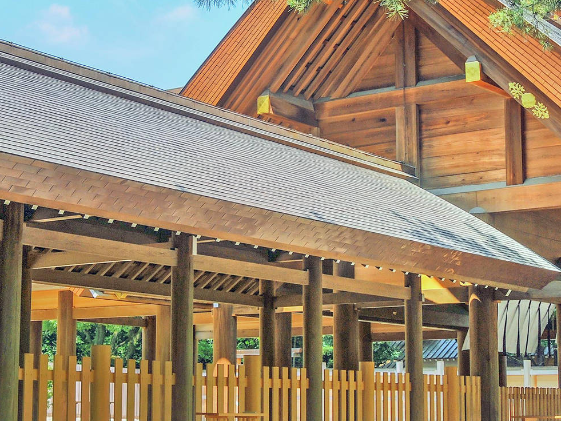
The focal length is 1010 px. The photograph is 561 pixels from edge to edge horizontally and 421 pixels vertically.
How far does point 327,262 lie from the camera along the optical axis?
14.0 metres

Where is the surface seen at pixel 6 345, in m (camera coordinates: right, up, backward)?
(-2.16, -1.06, -7.97)

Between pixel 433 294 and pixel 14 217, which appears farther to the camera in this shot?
pixel 433 294

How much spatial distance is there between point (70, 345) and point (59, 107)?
7.28 metres

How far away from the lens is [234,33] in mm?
15652

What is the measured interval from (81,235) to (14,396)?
1613 millimetres

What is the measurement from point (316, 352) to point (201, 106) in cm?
352

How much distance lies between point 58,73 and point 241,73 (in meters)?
4.92

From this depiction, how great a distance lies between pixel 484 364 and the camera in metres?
13.8

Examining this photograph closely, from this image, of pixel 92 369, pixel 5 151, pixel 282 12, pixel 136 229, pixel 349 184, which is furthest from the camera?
pixel 282 12

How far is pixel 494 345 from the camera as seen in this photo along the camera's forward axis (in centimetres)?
1389

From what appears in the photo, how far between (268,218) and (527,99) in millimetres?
5611

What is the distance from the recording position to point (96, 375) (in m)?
8.81

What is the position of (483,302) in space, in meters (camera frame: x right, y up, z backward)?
(2.75, -1.24, -13.82)

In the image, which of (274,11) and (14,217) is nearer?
(14,217)

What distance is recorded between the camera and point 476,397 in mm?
13773

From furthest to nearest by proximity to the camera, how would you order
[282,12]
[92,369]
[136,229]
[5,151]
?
[282,12]
[136,229]
[92,369]
[5,151]

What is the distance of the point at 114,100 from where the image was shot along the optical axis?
11.0 meters

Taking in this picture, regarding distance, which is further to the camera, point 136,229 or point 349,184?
point 349,184

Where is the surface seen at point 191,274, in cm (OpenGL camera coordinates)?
(-85, -61, -971)

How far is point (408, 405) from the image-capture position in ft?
41.8

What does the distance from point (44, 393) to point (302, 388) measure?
3189 millimetres

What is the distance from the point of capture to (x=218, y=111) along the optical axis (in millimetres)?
12879
